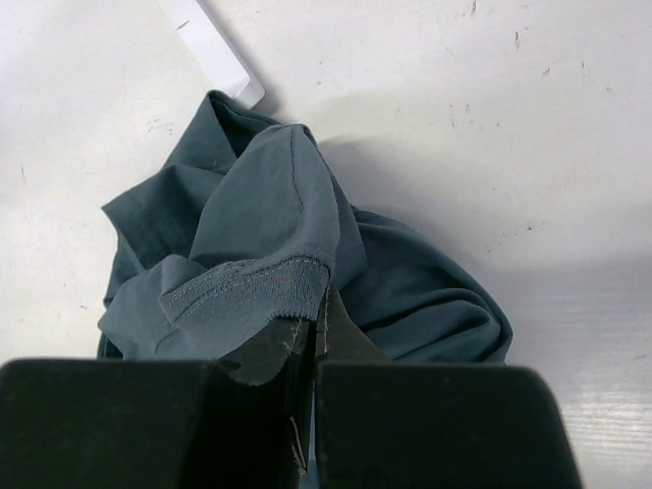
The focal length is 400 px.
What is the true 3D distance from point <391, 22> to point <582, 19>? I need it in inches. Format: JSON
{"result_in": 4.8}
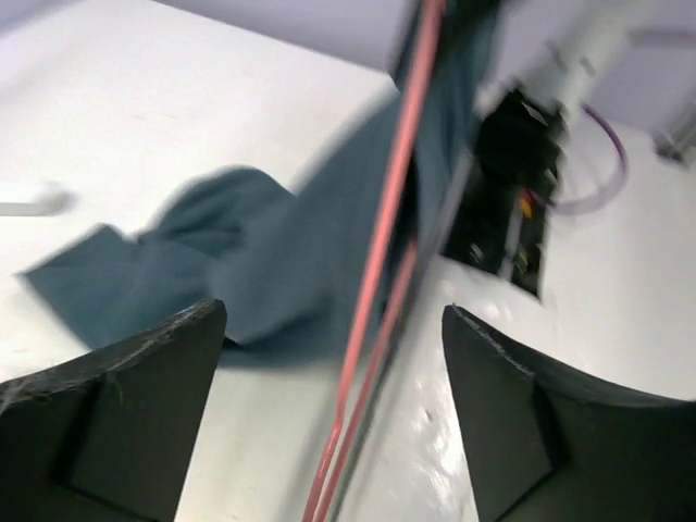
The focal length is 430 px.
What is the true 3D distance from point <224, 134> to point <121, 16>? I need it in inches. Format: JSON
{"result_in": 14.1}
